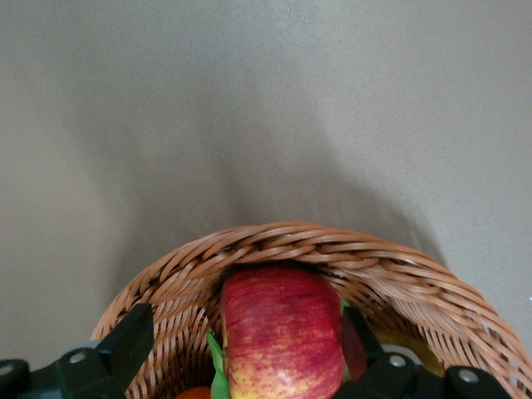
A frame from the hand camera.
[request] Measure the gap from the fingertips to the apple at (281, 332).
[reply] 34 mm.
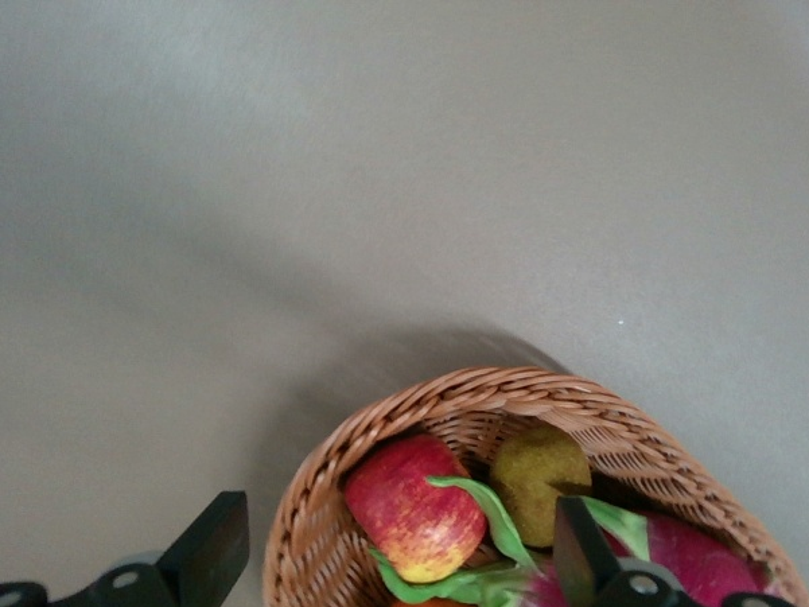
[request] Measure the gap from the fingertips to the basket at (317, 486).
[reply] 104 mm.
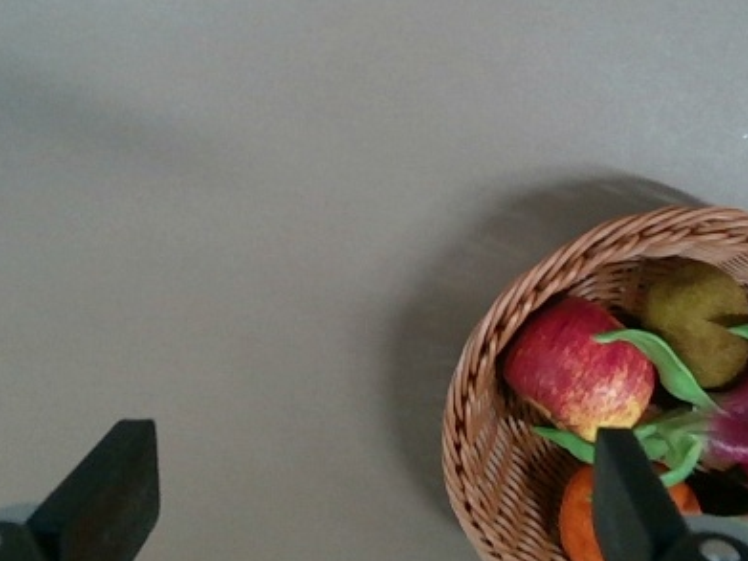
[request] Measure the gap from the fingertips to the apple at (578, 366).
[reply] 206 mm.
